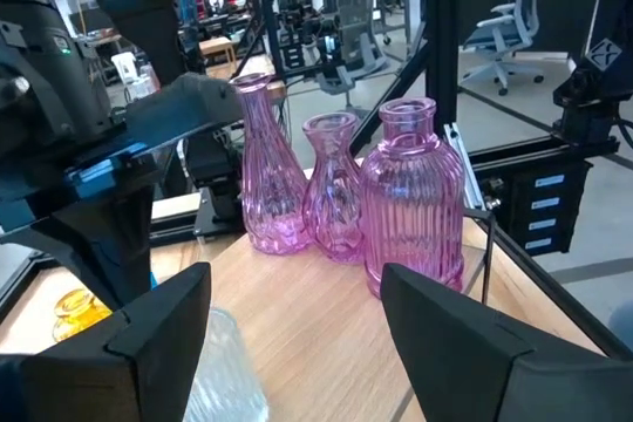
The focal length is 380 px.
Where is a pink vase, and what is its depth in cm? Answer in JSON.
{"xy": [273, 179], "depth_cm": 31.6}
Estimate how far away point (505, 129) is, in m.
2.594
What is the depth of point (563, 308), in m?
0.392
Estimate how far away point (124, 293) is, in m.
0.194
